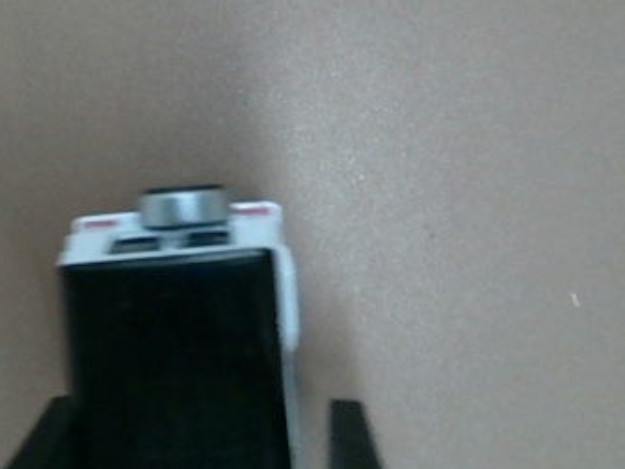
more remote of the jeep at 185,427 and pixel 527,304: pixel 527,304
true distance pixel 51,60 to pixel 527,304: 142 millimetres
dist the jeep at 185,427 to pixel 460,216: 94 millimetres
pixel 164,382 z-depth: 140 millimetres
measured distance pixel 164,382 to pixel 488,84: 115 millimetres
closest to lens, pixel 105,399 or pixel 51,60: pixel 105,399
